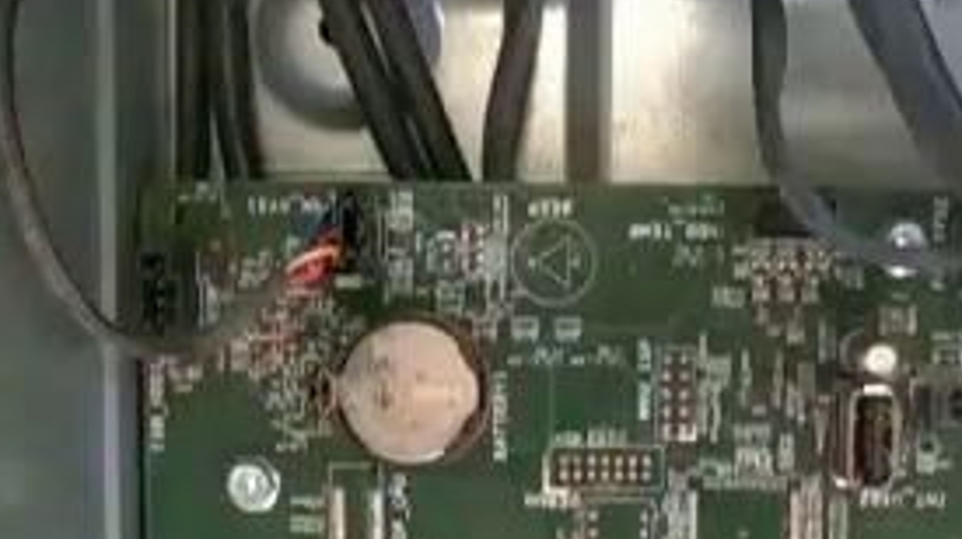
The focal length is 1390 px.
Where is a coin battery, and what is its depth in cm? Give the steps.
Location: (404, 390)
Edges: (372, 327), (455, 452)
Apparent size = √((455 − 372)² + (452 − 327)²) = 150 px
Real size ≈ 2.1 cm
Depth = focal length × real size ÷ apparent size = 1390 × 2.1 ÷ 150 = 19.5 cm
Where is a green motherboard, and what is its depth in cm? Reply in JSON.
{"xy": [746, 519], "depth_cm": 20.7}
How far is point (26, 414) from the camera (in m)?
0.17
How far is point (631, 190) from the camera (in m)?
0.20
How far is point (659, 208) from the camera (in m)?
0.20
